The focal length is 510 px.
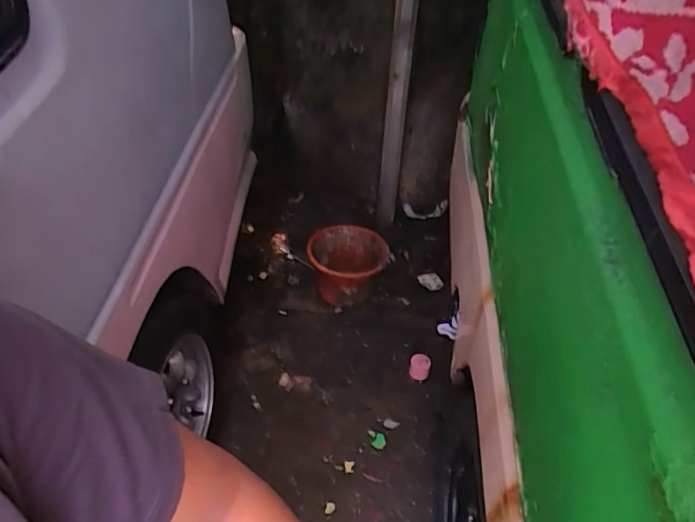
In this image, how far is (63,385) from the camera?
9.96 inches

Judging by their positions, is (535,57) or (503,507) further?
(535,57)

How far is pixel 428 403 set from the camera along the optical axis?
4.673 feet

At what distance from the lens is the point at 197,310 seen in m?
1.28

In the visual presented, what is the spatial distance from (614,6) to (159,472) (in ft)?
1.67

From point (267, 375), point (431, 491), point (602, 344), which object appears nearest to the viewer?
point (602, 344)

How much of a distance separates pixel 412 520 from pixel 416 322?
59.8cm

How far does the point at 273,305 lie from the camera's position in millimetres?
1720

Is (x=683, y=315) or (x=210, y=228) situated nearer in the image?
(x=683, y=315)

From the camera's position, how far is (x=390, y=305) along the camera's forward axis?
1.72 m

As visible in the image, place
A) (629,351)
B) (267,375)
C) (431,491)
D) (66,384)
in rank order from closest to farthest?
(66,384), (629,351), (431,491), (267,375)

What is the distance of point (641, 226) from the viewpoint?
0.38 metres

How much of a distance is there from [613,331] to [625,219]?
0.298 feet

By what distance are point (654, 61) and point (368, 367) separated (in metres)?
1.26

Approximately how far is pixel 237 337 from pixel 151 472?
141.1 cm

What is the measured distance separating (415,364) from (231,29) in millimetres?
1091

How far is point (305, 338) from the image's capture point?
1.61m

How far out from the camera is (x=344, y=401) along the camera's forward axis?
58.10 inches

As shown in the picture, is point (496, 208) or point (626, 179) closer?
point (626, 179)

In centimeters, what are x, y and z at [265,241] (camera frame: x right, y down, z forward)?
(-29.2, -7.1, 183.7)

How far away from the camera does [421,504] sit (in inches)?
50.95

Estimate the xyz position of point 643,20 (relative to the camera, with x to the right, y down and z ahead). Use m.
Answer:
(0.241, -0.196, 0.419)

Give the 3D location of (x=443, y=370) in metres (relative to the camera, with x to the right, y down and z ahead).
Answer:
(0.276, 0.313, 1.470)
